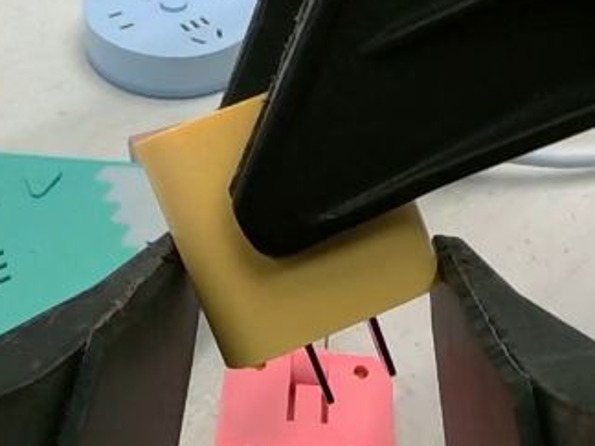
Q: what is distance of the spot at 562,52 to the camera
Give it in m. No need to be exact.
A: 0.11m, roughly.
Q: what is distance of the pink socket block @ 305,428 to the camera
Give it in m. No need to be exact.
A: 0.27m, roughly.
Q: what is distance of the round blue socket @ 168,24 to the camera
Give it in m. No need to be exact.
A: 0.40m, roughly.
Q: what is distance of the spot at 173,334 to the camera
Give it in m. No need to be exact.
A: 0.13m, roughly.
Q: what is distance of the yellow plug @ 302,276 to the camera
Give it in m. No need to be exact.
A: 0.12m, roughly.
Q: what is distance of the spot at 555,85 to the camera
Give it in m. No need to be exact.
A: 0.11m, roughly.
